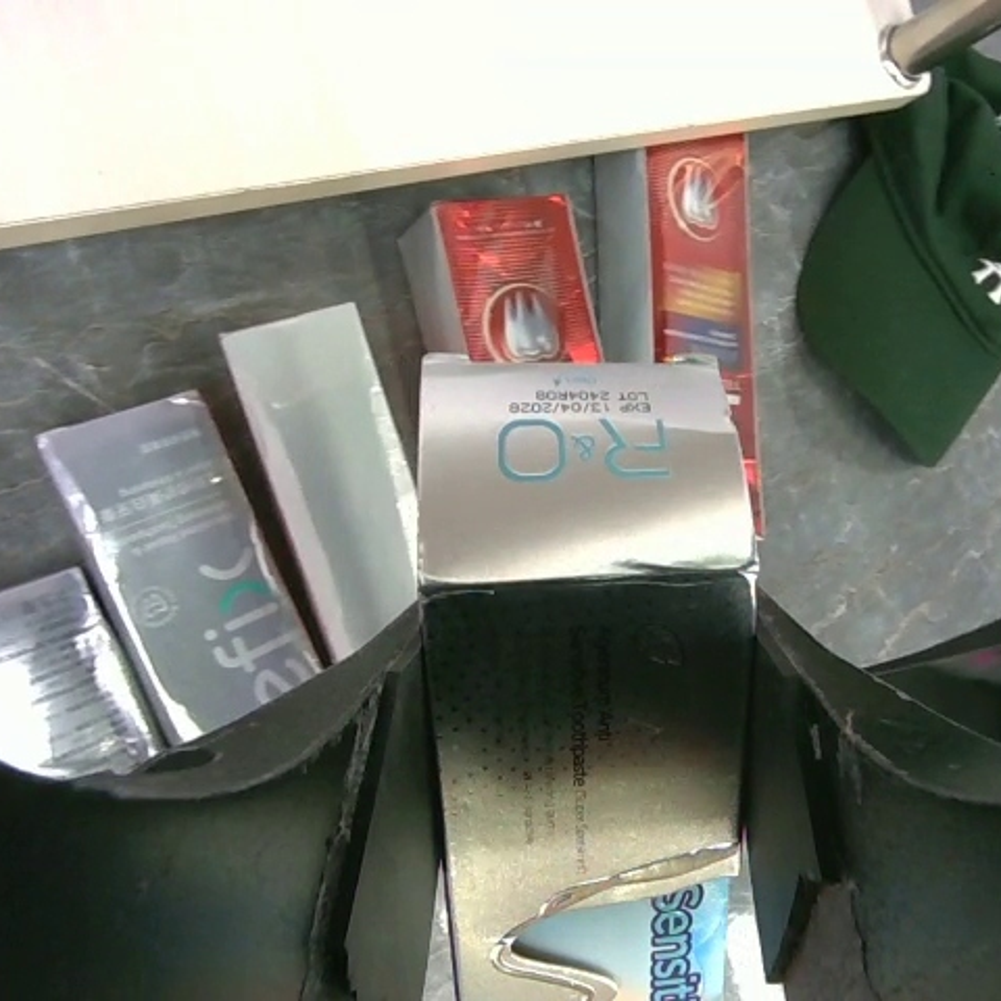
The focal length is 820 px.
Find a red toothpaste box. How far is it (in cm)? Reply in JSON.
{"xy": [495, 270], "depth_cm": 29.5}
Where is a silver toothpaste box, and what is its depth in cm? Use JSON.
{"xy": [211, 630], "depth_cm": 24.0}
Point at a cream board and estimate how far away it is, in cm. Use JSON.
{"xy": [82, 115], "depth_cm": 20.8}
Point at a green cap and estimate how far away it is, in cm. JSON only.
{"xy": [943, 265], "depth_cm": 41.8}
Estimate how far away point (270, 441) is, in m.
0.235
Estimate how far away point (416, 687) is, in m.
0.110
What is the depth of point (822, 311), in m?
0.422
